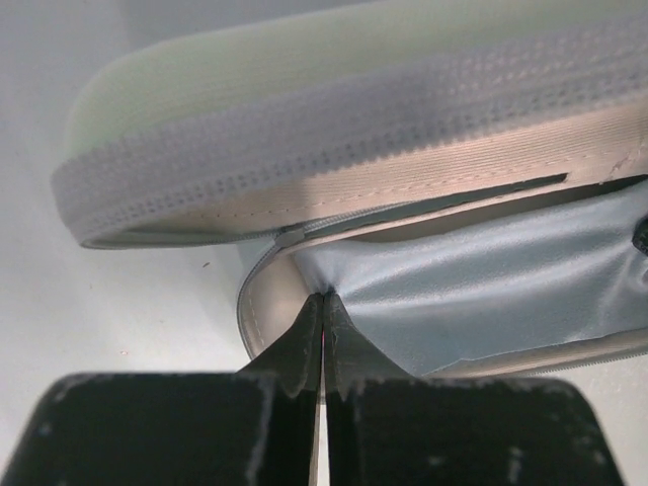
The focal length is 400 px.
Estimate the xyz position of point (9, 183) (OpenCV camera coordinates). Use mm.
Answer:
(-103, -20, 126)

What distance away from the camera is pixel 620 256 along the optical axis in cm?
15.3

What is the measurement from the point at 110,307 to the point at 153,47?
0.320 feet

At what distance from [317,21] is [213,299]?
4.08 inches

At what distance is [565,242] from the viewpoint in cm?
15.0

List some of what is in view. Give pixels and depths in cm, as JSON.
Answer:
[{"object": "light-blue cloth", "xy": [486, 273], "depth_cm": 15.4}]

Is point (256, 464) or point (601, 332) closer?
point (256, 464)

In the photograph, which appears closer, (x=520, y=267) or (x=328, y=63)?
(x=328, y=63)

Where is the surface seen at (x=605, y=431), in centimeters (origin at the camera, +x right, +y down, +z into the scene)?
(15.5, 10.3, 21.8)

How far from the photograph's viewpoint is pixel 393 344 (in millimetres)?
167

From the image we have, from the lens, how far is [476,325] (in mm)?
164

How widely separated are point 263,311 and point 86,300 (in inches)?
2.68

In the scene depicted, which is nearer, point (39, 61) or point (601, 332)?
point (39, 61)

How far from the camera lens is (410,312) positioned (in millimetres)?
161

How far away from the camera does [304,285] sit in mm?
151

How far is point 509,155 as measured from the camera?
4.98 inches

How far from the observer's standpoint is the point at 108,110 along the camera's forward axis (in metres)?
0.12

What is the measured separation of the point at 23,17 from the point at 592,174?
0.578ft
